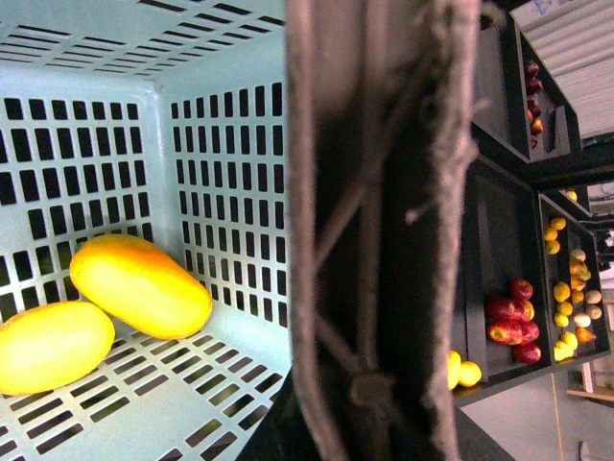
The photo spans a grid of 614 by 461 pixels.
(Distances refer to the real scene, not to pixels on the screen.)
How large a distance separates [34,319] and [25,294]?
0.100 ft

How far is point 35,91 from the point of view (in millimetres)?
253

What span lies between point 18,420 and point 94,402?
41 millimetres

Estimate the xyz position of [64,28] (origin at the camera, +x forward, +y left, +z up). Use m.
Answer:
(0.186, 0.119, 0.102)

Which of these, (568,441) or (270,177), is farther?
(270,177)

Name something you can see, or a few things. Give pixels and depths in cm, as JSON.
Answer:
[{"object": "elongated yellow-orange mango", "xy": [140, 284], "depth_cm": 27.6}, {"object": "plumper bright-yellow oval lemon", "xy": [51, 347], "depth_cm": 24.4}]

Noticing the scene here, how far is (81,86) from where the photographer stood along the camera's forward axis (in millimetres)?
275

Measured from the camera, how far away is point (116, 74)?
0.275 metres

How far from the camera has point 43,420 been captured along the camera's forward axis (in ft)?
0.784

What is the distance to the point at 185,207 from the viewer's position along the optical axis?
0.328 m

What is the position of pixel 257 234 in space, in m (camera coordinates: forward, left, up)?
(0.282, 0.036, 0.001)

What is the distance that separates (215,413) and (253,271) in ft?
0.333

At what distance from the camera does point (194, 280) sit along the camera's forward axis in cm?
31.4

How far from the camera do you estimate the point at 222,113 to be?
0.276m

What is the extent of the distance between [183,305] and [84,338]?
6.9cm

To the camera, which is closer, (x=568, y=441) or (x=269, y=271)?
(x=568, y=441)

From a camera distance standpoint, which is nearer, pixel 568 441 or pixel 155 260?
pixel 568 441

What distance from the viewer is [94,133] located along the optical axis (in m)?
0.285
